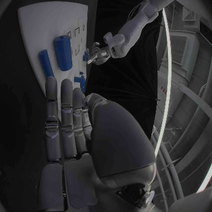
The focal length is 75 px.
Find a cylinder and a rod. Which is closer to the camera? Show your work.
Cylinder: pixel (63, 52), depth ~ 12.4 cm
Rod: pixel (45, 63), depth ~ 8.6 cm
Comparison: 8.6 < 12.4
Closer: rod
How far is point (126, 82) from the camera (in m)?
1.01
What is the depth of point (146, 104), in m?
1.08
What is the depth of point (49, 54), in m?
0.11
